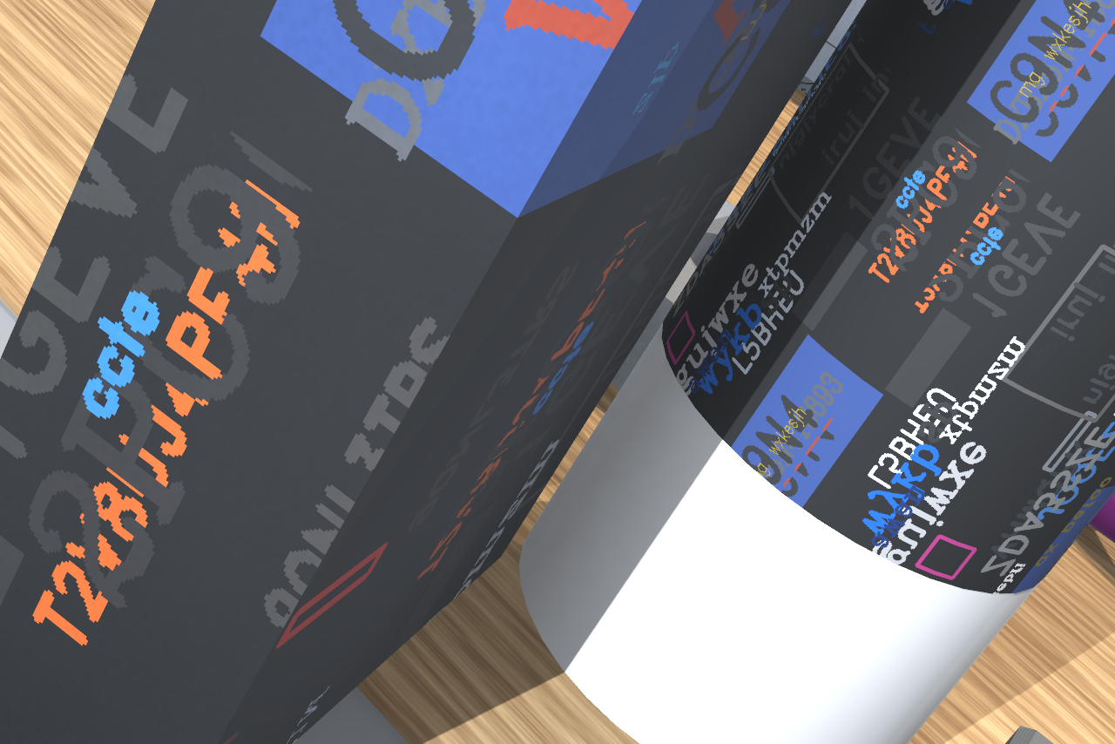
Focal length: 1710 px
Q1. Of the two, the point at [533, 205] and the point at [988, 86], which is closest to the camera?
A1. point at [533, 205]

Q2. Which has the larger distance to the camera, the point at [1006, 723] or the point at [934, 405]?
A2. point at [1006, 723]

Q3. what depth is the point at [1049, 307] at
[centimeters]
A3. 18.6

